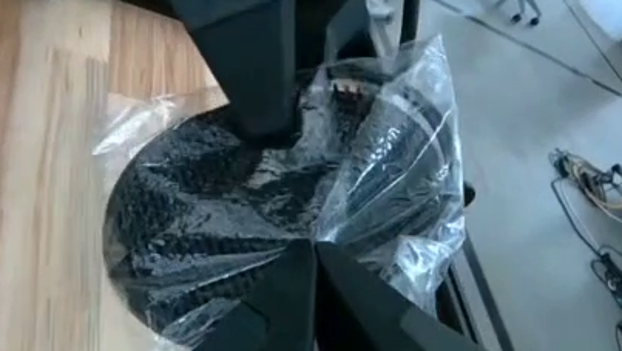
Looking through the camera, the surface at x=357, y=186 is about 0.4 ft away.
Looking through the camera, the surface at x=594, y=155 is about 12.0 ft away.
Looking through the camera, the surface at x=499, y=293 is about 6.9 ft away.
Looking through the camera, the surface at x=590, y=180 is about 10.9 ft away.
Looking through the camera, the surface at x=198, y=61 is about 1.4 ft away.
Looking through the camera, the surface at x=88, y=300 is about 0.9 ft away.
The photo places the surface at x=479, y=54 at a depth of 11.4 ft.
In the real scene, the surface at x=590, y=180 and the surface at x=88, y=300 are separated by 11.7 ft, point to point.
